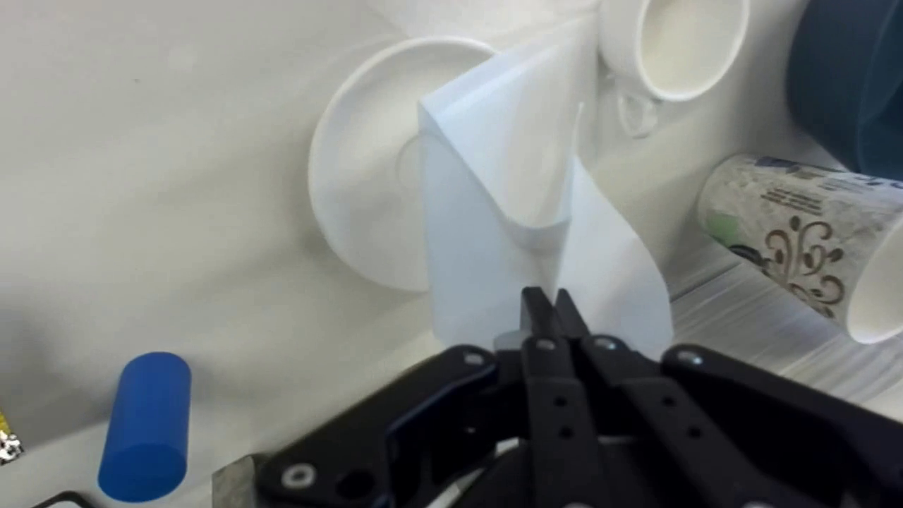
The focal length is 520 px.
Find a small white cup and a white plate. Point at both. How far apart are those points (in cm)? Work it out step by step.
Small white cup: at (669, 39), depth ≈ 25.6 cm
White plate: at (362, 168), depth ≈ 23.1 cm
Difference across the image ≈ 16.2 cm
Depth difference = 25.6 - 23.1 = 2.5 cm
Distance = sqrt(difference across the image^2 + depth difference^2) = sqrt(16.2^2 + 2.5^2) = 16.4 cm
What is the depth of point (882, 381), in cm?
28.5
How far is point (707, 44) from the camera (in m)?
0.245
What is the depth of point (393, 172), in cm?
24.0
